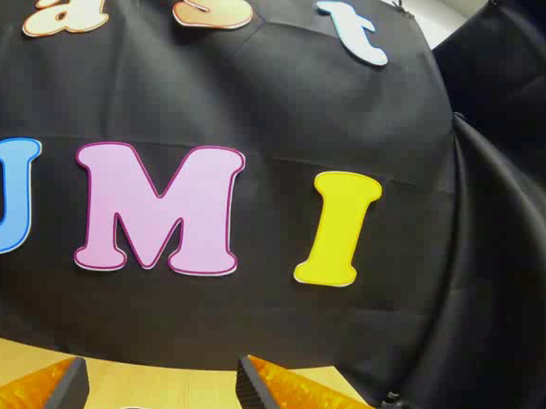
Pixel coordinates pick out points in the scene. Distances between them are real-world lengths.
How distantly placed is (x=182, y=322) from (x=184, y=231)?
0.247 metres

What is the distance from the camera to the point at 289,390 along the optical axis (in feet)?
0.342

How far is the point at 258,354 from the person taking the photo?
0.692 m

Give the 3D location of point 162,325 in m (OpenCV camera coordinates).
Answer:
(-0.240, 0.324, 0.617)

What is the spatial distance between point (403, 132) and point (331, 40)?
0.307 m

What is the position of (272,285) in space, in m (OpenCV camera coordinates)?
(0.006, 0.204, 0.666)

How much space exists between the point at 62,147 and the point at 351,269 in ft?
2.401

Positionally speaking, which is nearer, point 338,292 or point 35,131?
point 35,131

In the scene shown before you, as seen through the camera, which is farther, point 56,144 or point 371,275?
point 371,275

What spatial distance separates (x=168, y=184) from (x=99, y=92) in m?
0.276

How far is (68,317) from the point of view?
1.835 ft

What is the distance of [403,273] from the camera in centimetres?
76.2

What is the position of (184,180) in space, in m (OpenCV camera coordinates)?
(-0.175, -0.055, 0.591)

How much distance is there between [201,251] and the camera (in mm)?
613

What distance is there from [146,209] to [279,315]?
416mm

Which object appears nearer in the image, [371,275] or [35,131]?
[35,131]

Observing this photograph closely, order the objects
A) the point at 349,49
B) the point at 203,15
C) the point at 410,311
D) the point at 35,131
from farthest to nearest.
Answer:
the point at 410,311, the point at 349,49, the point at 203,15, the point at 35,131

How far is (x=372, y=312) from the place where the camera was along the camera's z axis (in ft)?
2.465

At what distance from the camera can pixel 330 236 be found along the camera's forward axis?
0.692 meters

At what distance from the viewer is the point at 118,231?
22.00 inches

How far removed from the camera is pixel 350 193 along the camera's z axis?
69.6 centimetres

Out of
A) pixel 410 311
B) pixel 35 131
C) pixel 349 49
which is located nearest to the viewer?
pixel 35 131

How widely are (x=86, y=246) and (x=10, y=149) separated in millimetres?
311
